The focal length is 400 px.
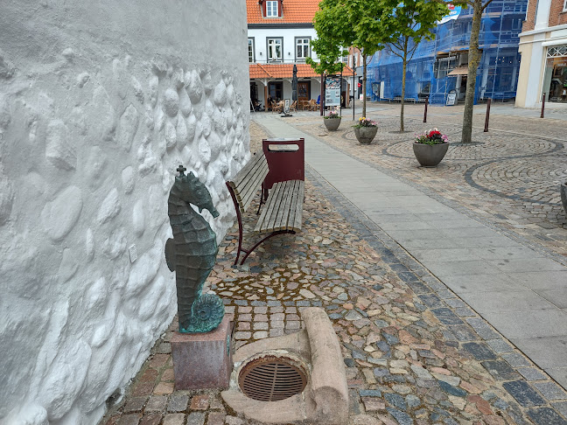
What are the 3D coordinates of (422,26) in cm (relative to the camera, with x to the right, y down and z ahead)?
(440, -589, 1263)

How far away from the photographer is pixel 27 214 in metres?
1.77

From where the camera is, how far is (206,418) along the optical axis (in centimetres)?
241

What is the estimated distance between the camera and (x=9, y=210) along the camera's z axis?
5.45 ft

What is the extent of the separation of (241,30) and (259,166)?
2582 millimetres

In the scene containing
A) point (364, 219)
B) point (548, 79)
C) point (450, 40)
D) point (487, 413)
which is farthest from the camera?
point (450, 40)

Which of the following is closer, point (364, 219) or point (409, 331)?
point (409, 331)

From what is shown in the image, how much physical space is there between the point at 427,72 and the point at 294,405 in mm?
34863

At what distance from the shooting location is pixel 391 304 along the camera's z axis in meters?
3.67

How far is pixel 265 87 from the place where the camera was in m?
31.3

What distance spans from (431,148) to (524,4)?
24564mm

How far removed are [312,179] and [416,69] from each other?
29910 millimetres

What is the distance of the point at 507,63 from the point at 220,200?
30196 mm

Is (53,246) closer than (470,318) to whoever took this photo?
Yes

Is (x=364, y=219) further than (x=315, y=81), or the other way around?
(x=315, y=81)

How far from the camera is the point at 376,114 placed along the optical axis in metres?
25.1

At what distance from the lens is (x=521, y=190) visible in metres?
7.26

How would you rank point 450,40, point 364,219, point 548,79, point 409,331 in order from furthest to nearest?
point 450,40, point 548,79, point 364,219, point 409,331

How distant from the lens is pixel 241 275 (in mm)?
4238

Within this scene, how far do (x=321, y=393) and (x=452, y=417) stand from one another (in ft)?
2.75

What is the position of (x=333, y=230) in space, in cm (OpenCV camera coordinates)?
(70, 25, 552)

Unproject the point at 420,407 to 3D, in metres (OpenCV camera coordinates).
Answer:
(0.86, 1.22, 2.50)

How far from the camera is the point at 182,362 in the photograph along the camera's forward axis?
2.56m
